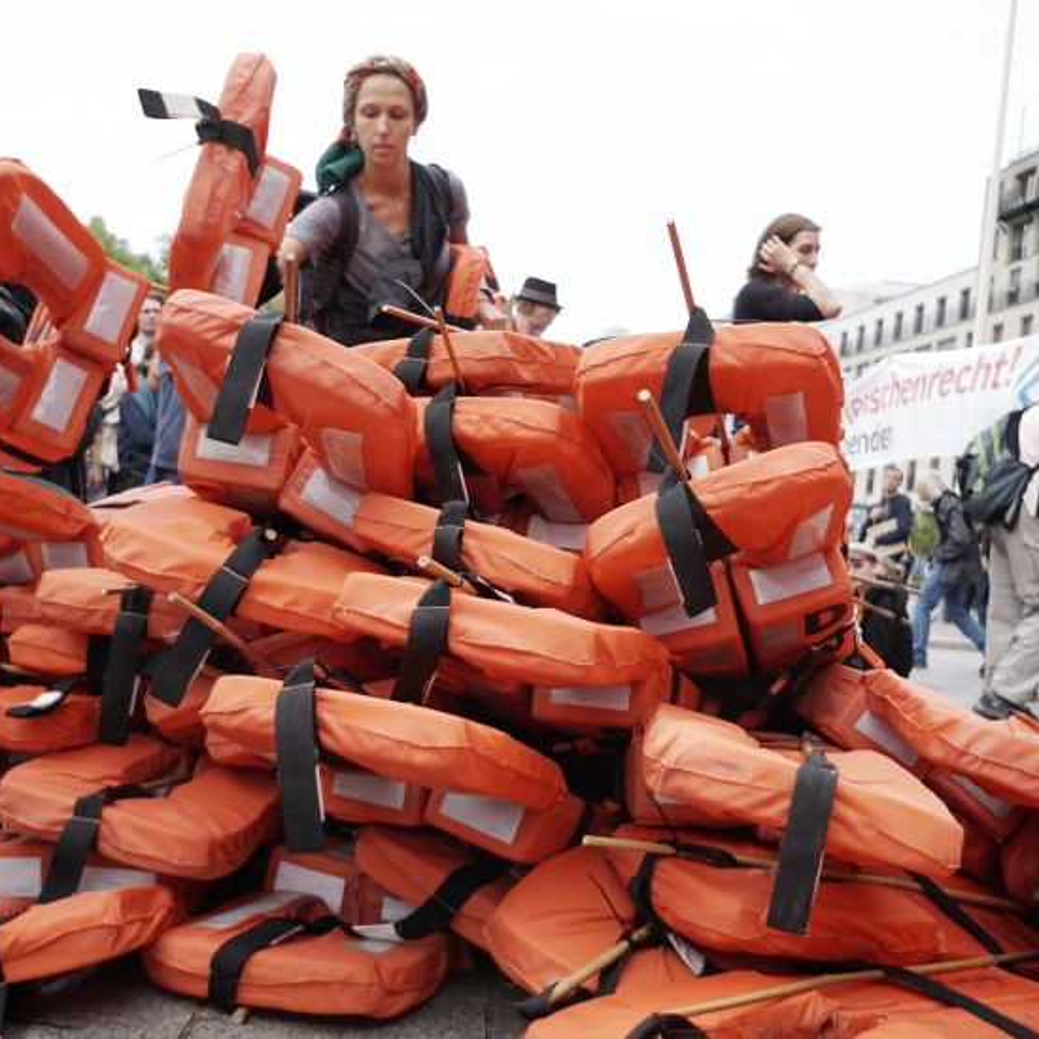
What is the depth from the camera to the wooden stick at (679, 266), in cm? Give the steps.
Edge pixels: (669, 219), (692, 313)
Physical size across the view ≈ 21.6 cm
Size in the image = √((692 − 669)² + (313 − 219)²) = 97 px
Focal length ≈ 970 px
Depth = focal length × physical size / size in the image = 970 × 21.6 / 97 = 216.0 cm
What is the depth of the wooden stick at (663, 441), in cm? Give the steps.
Edge pixels: (639, 390), (687, 483)
Physical size across the view ≈ 20.6 cm
Size in the image = √((687 − 639)² + (483 − 390)²) = 105 px
Depth = focal length × physical size / size in the image = 970 × 20.6 / 105 = 190.3 cm
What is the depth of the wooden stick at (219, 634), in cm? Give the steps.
Edge pixels: (171, 592), (274, 675)
Physical size across the view ≈ 30.2 cm
Size in the image = √((274 − 171)² + (675 − 592)²) = 132 px
Depth = focal length × physical size / size in the image = 970 × 30.2 / 132 = 221.9 cm
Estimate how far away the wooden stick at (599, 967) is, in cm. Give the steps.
Edge pixels: (548, 998), (651, 927)
Physical size across the view ≈ 22.5 cm
Size in the image = √((651 − 548)² + (998 − 927)²) = 125 px
Depth = focal length × physical size / size in the image = 970 × 22.5 / 125 = 174.6 cm
